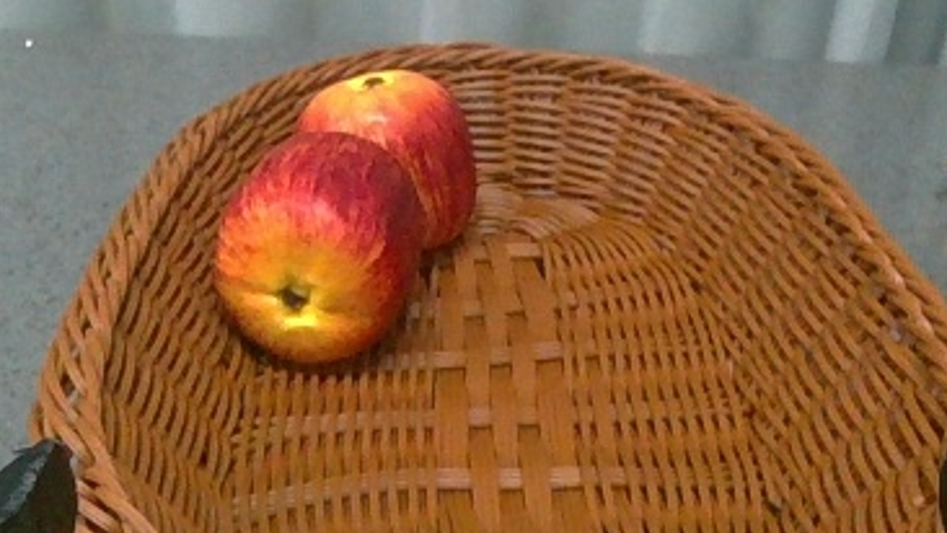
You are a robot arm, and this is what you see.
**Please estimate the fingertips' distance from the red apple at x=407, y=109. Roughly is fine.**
0.28 m.

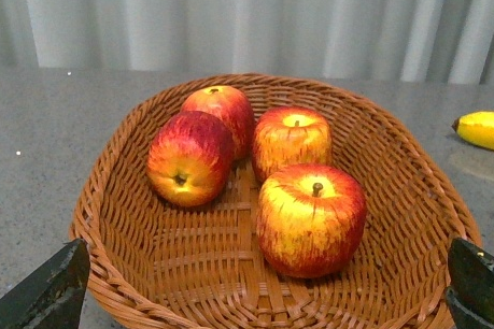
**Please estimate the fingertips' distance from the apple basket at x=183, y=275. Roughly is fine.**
0.19 m.

